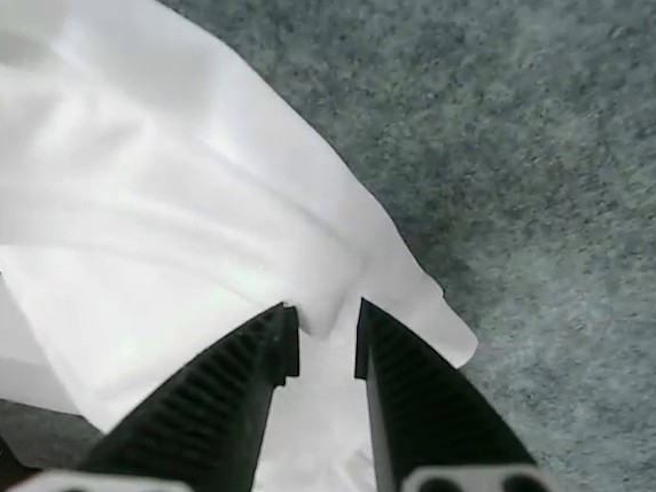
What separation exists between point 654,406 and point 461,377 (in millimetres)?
132

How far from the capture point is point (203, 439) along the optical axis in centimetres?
8.7

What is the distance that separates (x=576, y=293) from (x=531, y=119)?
0.061 meters

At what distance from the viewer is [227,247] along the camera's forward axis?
14.1 cm

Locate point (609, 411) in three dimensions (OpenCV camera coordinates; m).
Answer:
(0.104, 0.061, 0.193)

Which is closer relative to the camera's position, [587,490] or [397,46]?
[397,46]

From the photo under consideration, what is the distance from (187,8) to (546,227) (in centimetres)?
10.7

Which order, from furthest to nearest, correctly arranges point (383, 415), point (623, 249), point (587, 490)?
1. point (587, 490)
2. point (623, 249)
3. point (383, 415)

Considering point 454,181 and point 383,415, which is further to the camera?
point 454,181

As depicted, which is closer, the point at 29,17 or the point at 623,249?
the point at 29,17

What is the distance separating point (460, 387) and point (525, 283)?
0.226 feet

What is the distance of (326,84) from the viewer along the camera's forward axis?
4.86 inches

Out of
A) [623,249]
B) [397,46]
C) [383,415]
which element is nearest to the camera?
[383,415]

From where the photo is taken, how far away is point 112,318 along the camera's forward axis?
15.8cm

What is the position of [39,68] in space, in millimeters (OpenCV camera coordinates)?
(-66, -41, 120)

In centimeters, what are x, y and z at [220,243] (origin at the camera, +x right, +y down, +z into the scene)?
(-2.9, -0.1, 14.0)

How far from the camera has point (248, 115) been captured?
12.6 centimetres

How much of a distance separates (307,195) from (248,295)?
3.4 cm

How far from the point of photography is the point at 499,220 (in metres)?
0.145

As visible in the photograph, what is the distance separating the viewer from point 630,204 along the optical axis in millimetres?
141

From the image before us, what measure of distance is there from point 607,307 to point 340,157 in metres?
0.098

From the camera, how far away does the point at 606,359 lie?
0.177 m

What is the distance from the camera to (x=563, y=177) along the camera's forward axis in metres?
0.137
